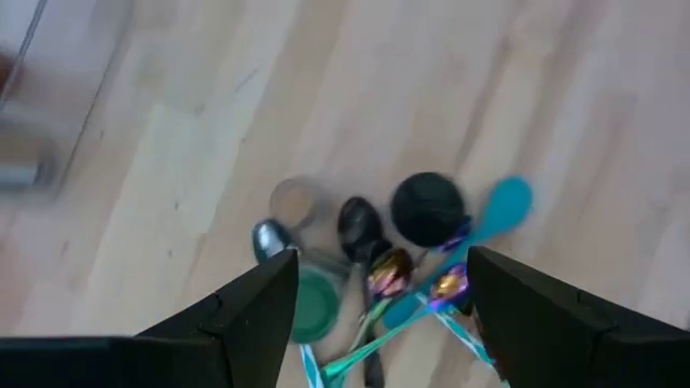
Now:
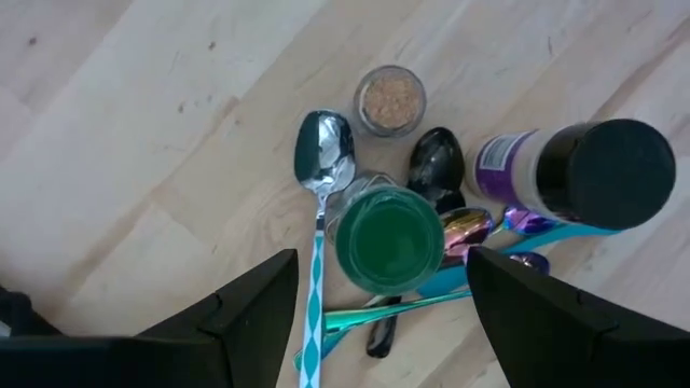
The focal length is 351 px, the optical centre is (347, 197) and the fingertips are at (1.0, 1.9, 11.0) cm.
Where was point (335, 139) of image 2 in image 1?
[274, 239]
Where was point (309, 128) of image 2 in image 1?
[256, 239]
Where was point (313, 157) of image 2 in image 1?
[264, 257]
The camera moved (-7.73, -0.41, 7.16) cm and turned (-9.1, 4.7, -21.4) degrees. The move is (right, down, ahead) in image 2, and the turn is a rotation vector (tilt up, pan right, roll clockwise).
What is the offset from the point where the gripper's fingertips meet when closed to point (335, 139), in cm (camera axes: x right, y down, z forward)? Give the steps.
Match in image 1: (274, 239)
Lens distortion: small
Corrected for the turn = (274, 239) rotated by (9.1, -4.7, 21.4) degrees = (244, 149)
Parallax in x = 244 - 335 = -91 px
Pixels from centre = 244 - 347 = -103 px
Depth = (focal length * move right - pixels from centre * move ahead) / parallax = (351 * (-7.73) - (-103) * 7.16) / (-91) = (-2713.23 - (-737.48)) / (-91) = -1975.75 / (-91) = 21.7 cm
Right of the camera = (x - centre x) * depth / focal length = (335 - 347) * 21.7 / 351 = -0.7 cm
Down from the camera = (y - centre y) * depth / focal length = (139 - 197) * 21.7 / 351 = -3.6 cm
From the fingertips = (right, down, depth) - fingertips = (-0.7, -3.6, 21.7) - (1.0, 1.9, 11.0) = (-1.7, -5.5, 10.7) cm
Would closing now pinch that exact spot? no
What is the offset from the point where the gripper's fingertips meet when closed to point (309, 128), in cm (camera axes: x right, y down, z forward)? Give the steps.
Match in image 1: (256, 239)
Lens distortion: small
Corrected for the turn = (256, 239) rotated by (9.1, -4.7, 21.4) degrees = (226, 142)
Parallax in x = 226 - 309 = -83 px
Pixels from centre = 226 - 347 = -121 px
Depth = (focal length * move right - pixels from centre * move ahead) / parallax = (351 * (-7.73) - (-121) * 7.16) / (-83) = (-2713.23 - (-866.36)) / (-83) = -1846.87 / (-83) = 22.3 cm
Right of the camera = (x - centre x) * depth / focal length = (309 - 347) * 22.3 / 351 = -2.4 cm
Down from the camera = (y - centre y) * depth / focal length = (128 - 197) * 22.3 / 351 = -4.4 cm
From the fingertips = (right, down, depth) - fingertips = (-2.4, -4.4, 22.3) - (1.0, 1.9, 11.0) = (-3.4, -6.3, 11.3) cm
Would closing now pinch that exact spot? no
